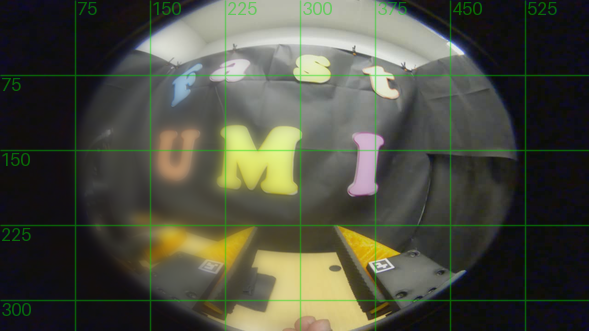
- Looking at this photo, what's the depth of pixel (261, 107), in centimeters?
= 62.2
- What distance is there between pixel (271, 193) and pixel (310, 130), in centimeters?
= 35.2
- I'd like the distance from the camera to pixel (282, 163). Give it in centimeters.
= 61.4
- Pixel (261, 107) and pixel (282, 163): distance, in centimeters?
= 31.9
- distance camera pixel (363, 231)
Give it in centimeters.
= 65.7
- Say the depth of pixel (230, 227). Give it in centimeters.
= 61.7
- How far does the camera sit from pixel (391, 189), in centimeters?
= 63.9
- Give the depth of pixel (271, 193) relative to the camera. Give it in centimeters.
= 61.4
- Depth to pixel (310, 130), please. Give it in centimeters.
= 62.6
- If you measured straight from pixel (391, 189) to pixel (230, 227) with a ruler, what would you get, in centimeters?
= 84.5
